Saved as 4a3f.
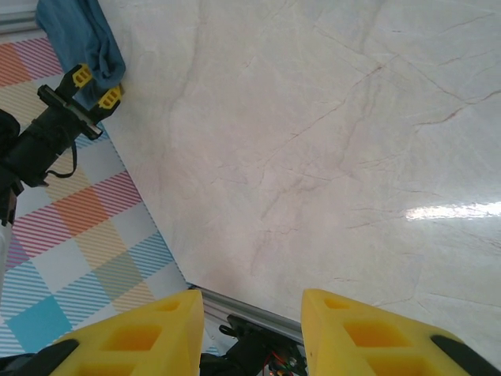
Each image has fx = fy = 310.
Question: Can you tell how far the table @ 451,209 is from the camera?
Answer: From where the picture was taken, the table @ 451,209 is about 213 mm away.

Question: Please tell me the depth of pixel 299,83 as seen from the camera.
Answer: The picture puts pixel 299,83 at a depth of 257 mm.

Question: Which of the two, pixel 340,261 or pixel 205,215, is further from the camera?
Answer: In this photo, of pixel 340,261 and pixel 205,215, the more distant one is pixel 205,215.

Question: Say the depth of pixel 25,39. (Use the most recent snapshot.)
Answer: The picture puts pixel 25,39 at a depth of 677 mm.

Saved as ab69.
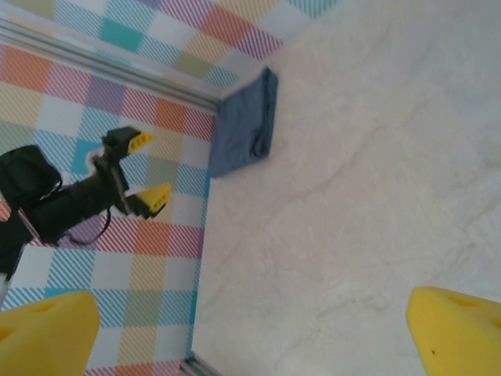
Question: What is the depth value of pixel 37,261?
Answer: Seen from the camera, pixel 37,261 lies at a depth of 658 mm.

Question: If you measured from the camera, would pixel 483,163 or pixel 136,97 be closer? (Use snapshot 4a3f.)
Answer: In the depth comparison of pixel 483,163 and pixel 136,97, the closer one is pixel 483,163.

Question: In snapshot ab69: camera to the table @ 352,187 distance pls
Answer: The table @ 352,187 lies at roughly 442 mm from the camera.

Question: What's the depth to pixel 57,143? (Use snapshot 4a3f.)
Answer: Relative to the camera, pixel 57,143 sits at a depth of 452 mm.

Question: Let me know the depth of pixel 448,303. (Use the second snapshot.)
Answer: Measured from the camera, pixel 448,303 is 77 mm away.

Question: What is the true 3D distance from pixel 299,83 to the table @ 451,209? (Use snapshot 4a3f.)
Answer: Measured point to point, pixel 299,83 and the table @ 451,209 are 147 mm apart.

